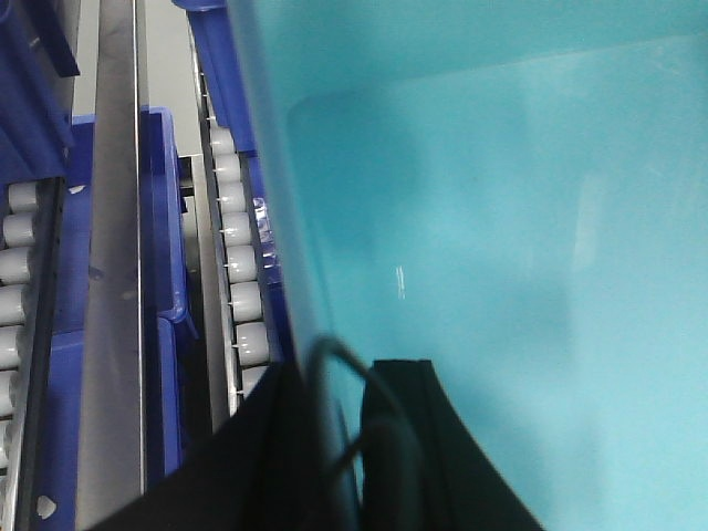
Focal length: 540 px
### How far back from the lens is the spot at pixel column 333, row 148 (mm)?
238

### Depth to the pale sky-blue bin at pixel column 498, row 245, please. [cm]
21.3

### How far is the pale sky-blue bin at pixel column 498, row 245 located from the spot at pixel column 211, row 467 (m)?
0.159

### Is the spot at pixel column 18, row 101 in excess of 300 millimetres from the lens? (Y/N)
Y

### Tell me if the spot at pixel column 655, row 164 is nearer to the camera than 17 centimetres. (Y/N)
N

